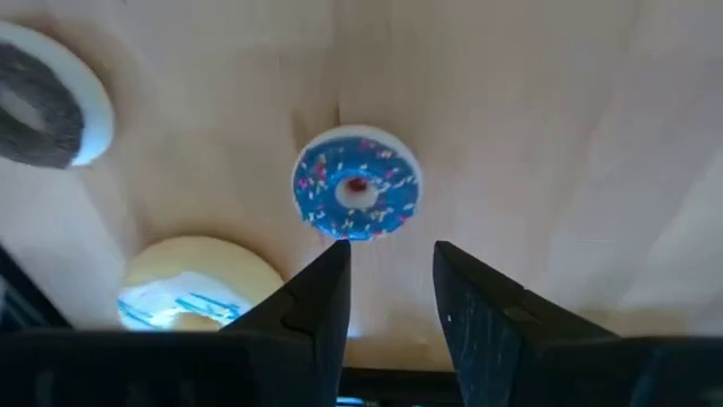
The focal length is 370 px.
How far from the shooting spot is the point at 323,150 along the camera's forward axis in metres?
0.133

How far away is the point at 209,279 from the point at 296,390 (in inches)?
5.22

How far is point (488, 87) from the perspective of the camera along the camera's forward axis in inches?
5.15

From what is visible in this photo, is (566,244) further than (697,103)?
Yes

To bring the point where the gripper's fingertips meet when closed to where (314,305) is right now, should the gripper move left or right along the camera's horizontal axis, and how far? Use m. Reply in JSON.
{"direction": "left", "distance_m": 0.020}

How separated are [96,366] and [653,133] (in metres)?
0.176

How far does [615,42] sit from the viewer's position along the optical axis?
0.120 meters

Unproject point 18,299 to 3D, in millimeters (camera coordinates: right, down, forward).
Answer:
(-205, 57, 215)

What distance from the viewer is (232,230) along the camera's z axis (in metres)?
0.177

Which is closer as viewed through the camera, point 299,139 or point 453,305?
point 453,305

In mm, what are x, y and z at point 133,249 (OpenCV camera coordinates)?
(-119, 24, 189)

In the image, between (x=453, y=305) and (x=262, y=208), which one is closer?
(x=453, y=305)

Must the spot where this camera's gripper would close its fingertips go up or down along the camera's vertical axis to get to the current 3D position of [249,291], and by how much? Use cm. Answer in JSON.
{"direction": "down", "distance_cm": 2.2}

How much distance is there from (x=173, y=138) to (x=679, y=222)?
22.2 cm

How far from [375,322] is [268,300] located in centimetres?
15.9

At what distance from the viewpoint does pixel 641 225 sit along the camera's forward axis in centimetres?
16.5

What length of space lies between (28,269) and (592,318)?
1.037 feet

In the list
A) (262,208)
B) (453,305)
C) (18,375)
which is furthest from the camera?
(262,208)

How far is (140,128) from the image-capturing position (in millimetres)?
147

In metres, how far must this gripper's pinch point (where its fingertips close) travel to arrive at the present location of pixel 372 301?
0.102

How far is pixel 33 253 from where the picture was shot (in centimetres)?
19.5

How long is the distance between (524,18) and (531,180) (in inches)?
2.53

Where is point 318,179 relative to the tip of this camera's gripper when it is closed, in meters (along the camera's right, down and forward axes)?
(-0.028, -0.028, 0.029)

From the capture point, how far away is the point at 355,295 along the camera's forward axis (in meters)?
0.202

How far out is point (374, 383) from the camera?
0.237 meters

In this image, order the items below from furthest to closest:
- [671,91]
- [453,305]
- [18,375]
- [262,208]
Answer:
[262,208], [671,91], [453,305], [18,375]

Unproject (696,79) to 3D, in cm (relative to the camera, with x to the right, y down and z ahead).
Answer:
(11.5, -4.3, 12.6)
